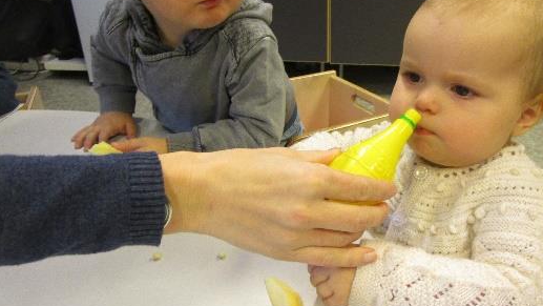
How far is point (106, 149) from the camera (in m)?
0.651
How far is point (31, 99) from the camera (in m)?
1.269
